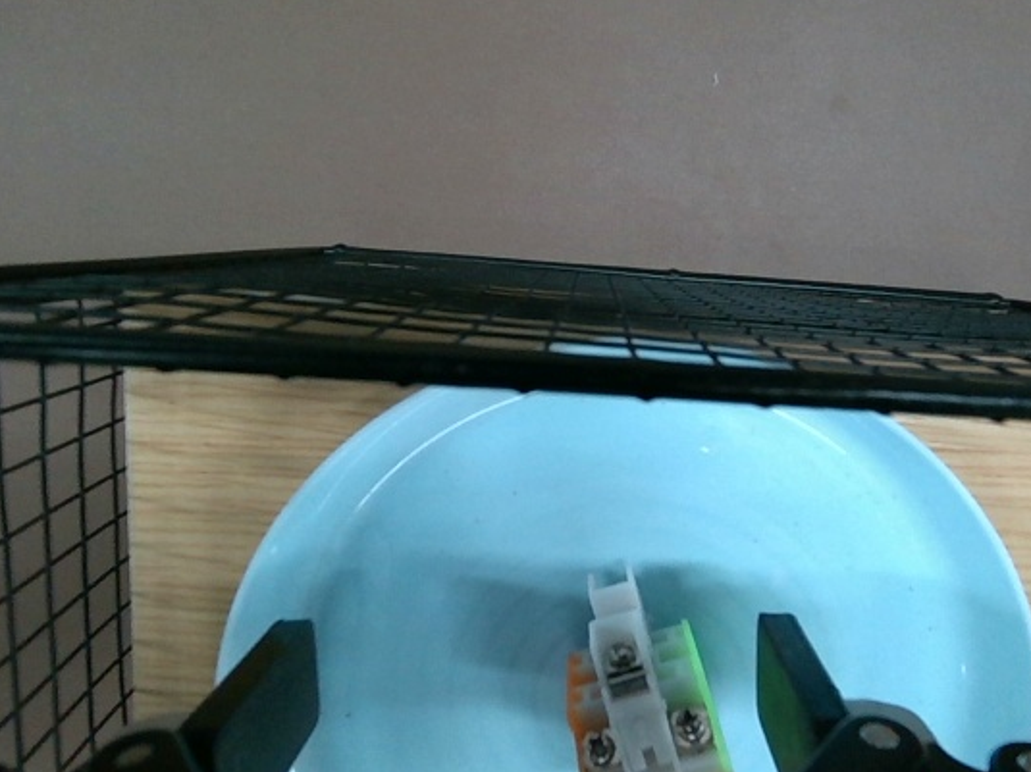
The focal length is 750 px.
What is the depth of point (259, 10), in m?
0.310
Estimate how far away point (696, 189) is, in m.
0.324
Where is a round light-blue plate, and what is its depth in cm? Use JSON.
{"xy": [438, 549], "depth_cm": 17.6}
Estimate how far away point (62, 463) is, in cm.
34.4
